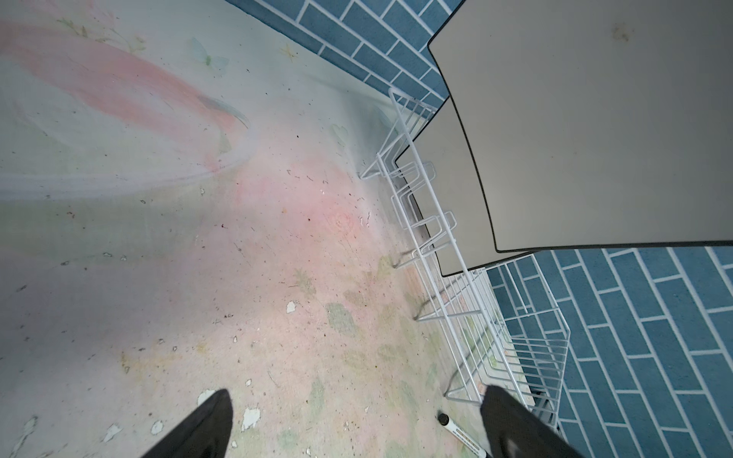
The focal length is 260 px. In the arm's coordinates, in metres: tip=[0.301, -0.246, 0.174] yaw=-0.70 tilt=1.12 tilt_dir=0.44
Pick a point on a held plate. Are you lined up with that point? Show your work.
Held plate: pixel (594, 118)
Where the gripper would land if lowered straight down: (216, 400)
Offset right in the picture: about 0.188 m
Offset up in the picture: about 0.201 m
Picture right, in the arm's axes = (cos(yaw), sin(yaw)) = (cos(-0.70), sin(-0.70)) = (0.765, -0.644)
Picture up, in the arm's axes = (-sin(yaw), cos(yaw)) = (0.644, 0.765)
Move = offset right * picture right + offset up * picture up = 0.188 * (0.765, -0.644) + 0.201 * (0.644, 0.765) = (0.273, 0.033) m
New position = tip + move = (0.301, -0.246) + (0.273, 0.033) = (0.574, -0.213) m
Distance to move = sqrt(0.273^2 + 0.033^2) = 0.275 m
Lined up (within 0.02 m)? 0.275 >= 0.02, so no
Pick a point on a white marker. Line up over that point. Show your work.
White marker: pixel (456, 428)
Where the gripper would land if lowered straight down: (216, 400)
Offset right in the picture: about 0.321 m
Offset up in the picture: about -0.037 m
Picture right, in the arm's axes = (cos(yaw), sin(yaw)) = (cos(-0.70), sin(-0.70)) = (0.765, -0.644)
Picture up, in the arm's axes = (-sin(yaw), cos(yaw)) = (0.644, 0.765)
Move = offset right * picture right + offset up * picture up = 0.321 * (0.765, -0.644) + (-0.037) * (0.644, 0.765) = (0.222, -0.235) m
New position = tip + move = (0.301, -0.246) + (0.222, -0.235) = (0.523, -0.481) m
Distance to move = sqrt(0.222^2 + (-0.235)^2) = 0.323 m
Lined up already (within 0.02 m)? 0.323 >= 0.02, so no
